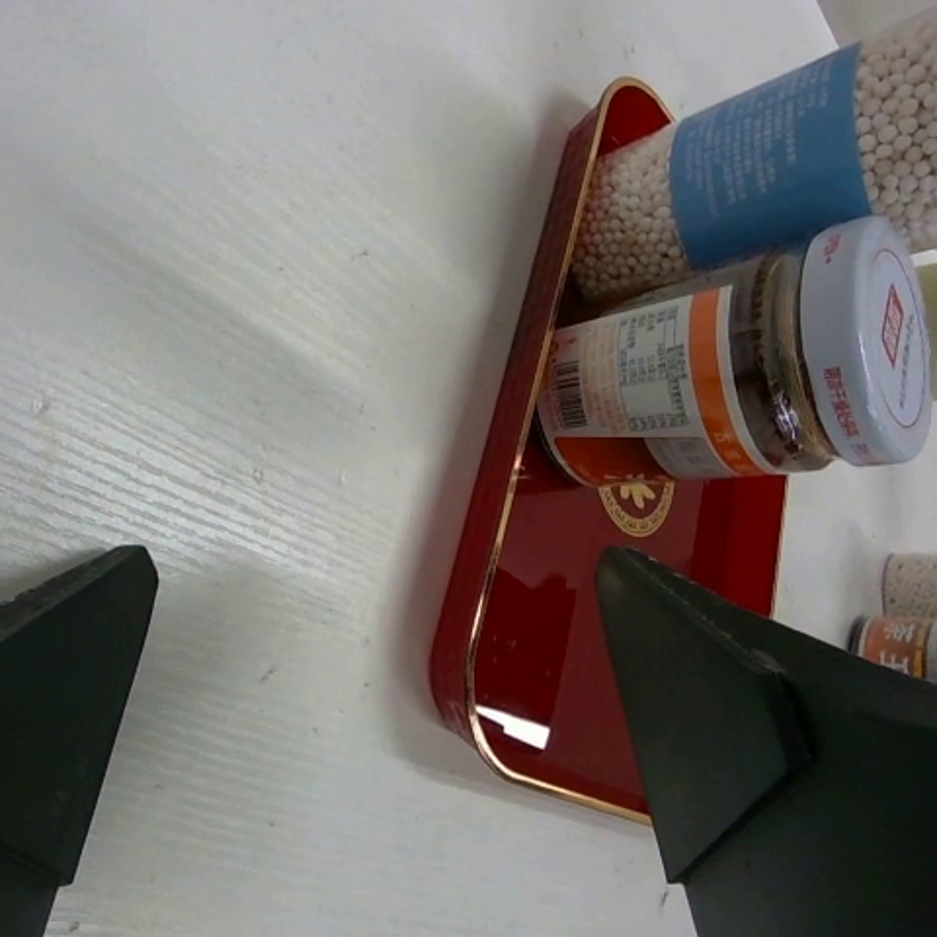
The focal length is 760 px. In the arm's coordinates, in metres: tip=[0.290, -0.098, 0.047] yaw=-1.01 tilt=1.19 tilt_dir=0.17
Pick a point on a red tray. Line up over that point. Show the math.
Red tray: at (524, 688)
Where the gripper would land: (269, 569)
Error right in the image ≈ 0.089 m
Error up in the image ≈ -0.033 m
Image right, in the arm's axes = (cos(yaw), sin(yaw)) = (cos(-1.01), sin(-1.01)) = (0.532, -0.847)
Image up, in the arm's axes = (-sin(yaw), cos(yaw)) = (0.847, 0.532)
Move = error right * image right + error up * image up = 0.089 * (0.532, -0.847) + (-0.033) * (0.847, 0.532) = (0.019, -0.093) m
New position = tip + move = (0.290, -0.098) + (0.019, -0.093) = (0.309, -0.191) m
Distance to move = sqrt(0.019^2 + (-0.093)^2) = 0.095 m
Lined up before the move (within 0.02 m)? 0.095 >= 0.02, so no
